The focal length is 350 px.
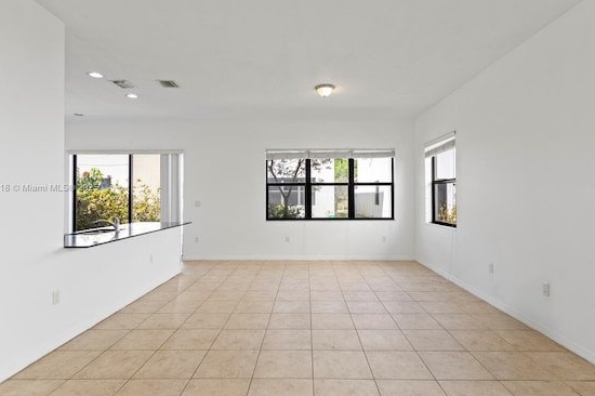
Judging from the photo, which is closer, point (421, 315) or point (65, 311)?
point (65, 311)

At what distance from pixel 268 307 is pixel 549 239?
2.72 meters

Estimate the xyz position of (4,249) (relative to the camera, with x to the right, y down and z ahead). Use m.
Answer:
(-1.88, 0.33, 2.29)

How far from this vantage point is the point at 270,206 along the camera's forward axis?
6.64 m

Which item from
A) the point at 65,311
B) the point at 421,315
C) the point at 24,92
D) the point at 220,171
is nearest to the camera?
the point at 24,92

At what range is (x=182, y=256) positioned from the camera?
6579 millimetres

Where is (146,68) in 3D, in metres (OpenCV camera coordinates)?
(-1.65, -1.42, 3.81)

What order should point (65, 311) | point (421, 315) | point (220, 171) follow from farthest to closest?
point (220, 171) → point (421, 315) → point (65, 311)

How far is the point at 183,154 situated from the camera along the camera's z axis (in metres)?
6.55

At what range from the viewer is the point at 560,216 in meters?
2.73

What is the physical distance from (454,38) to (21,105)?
11.3ft

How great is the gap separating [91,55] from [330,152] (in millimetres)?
4054

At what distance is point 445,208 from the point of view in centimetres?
538

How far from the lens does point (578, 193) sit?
8.36 ft

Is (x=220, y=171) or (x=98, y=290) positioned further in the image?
(x=220, y=171)

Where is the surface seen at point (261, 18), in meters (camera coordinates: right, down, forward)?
(-0.29, -1.42, 2.72)

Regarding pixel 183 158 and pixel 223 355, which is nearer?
pixel 223 355

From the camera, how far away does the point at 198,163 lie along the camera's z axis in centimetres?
655

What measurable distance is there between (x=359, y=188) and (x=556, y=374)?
14.9ft

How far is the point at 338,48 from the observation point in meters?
3.23

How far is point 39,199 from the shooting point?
101 inches

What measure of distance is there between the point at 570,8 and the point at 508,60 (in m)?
0.83

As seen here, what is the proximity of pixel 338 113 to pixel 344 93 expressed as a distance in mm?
1106
